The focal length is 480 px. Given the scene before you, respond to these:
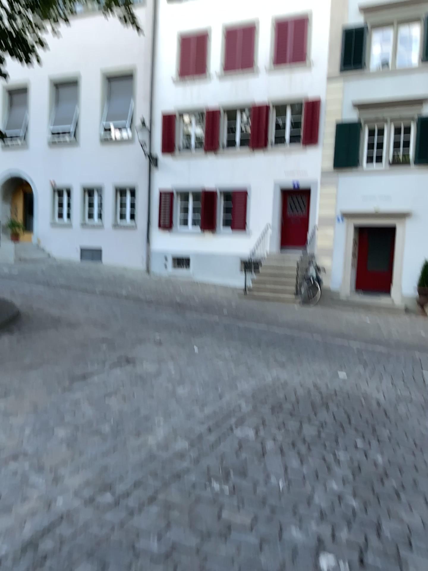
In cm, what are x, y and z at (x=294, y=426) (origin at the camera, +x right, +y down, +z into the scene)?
(67, 121, 392)

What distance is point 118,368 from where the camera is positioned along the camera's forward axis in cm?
497

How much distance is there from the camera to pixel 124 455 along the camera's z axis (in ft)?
9.90

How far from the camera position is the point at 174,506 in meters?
2.46

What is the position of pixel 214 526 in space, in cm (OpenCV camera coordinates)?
(0, 121, 232)

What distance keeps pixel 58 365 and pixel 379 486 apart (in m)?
3.18

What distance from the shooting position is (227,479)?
9.31 ft

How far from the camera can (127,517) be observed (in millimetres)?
2314

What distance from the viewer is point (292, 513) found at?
2.54 meters

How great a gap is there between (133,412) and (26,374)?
125cm

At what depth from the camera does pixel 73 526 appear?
86.7 inches

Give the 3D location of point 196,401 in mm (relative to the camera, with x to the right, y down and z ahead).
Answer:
(-153, 1101, 4281)

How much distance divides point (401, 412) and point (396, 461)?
1.29 m

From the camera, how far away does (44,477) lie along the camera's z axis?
104 inches

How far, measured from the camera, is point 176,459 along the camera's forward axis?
3.04m

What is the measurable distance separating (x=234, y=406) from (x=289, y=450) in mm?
953
